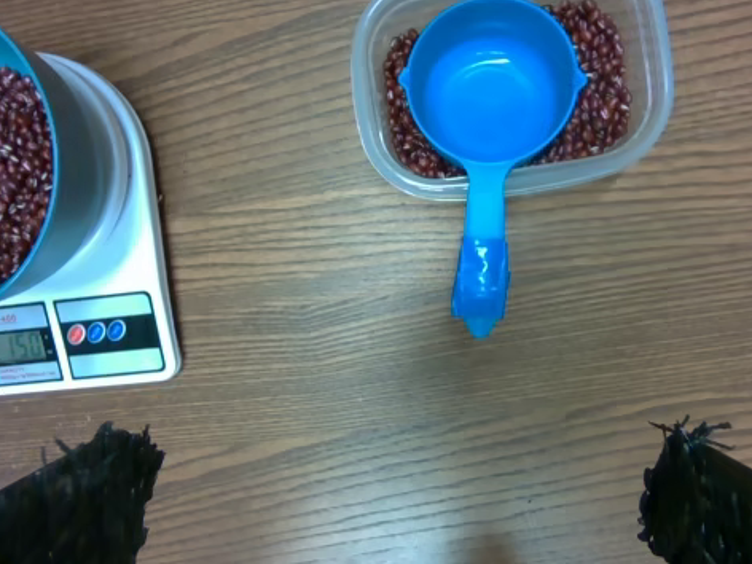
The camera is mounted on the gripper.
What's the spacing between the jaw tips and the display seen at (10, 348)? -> approx 36.8 cm
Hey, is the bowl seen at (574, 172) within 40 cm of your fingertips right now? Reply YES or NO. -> YES
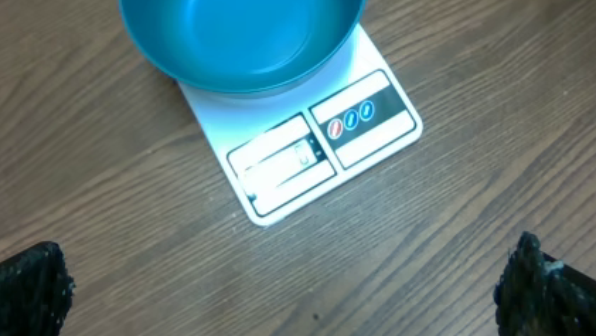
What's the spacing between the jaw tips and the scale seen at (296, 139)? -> approx 25.9 cm
